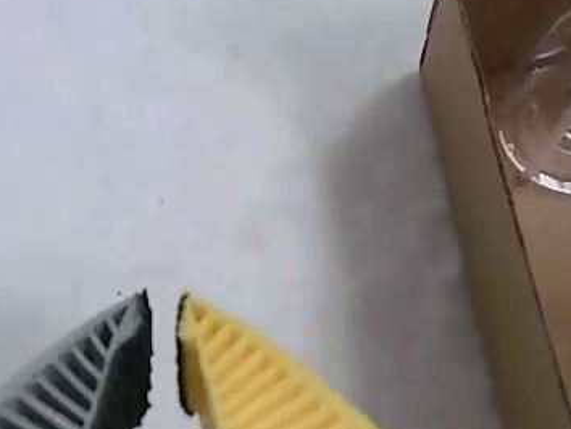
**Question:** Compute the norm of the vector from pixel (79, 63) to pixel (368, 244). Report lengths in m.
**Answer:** 0.088 meters

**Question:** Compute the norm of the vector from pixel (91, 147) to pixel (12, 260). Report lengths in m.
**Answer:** 0.035 meters

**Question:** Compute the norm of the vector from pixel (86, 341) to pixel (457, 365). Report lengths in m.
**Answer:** 0.095 meters

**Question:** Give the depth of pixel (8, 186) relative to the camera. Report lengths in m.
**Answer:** 0.179 meters

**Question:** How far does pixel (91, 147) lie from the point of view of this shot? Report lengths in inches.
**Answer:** 7.2 inches

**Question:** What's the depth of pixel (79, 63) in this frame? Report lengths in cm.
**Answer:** 18.9 centimeters

